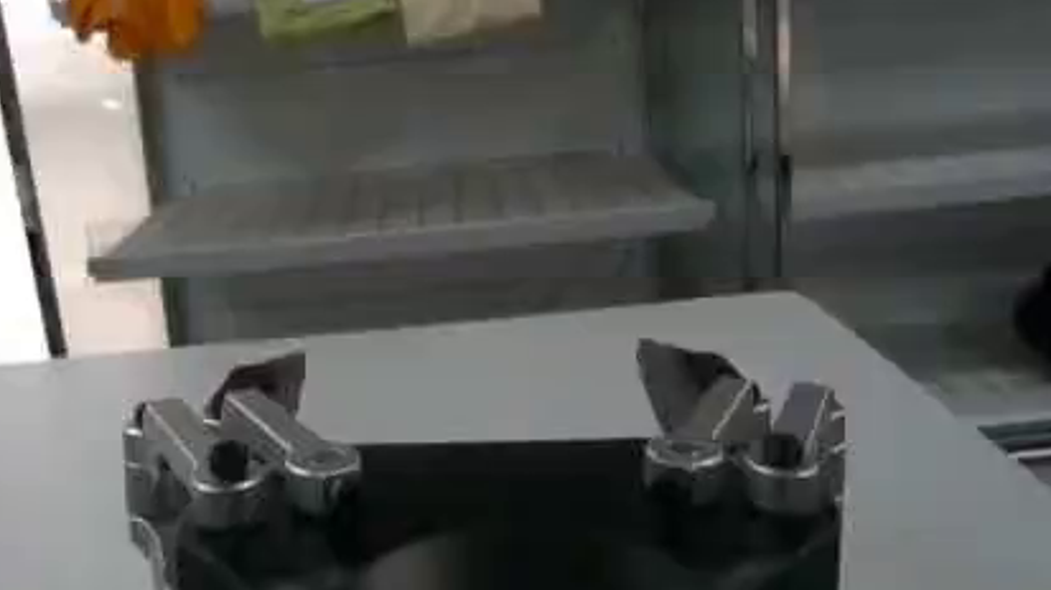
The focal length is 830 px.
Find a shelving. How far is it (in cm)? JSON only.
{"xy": [576, 197], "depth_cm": 126.5}
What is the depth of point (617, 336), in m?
0.607
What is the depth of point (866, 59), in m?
1.557
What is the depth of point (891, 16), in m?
1.546
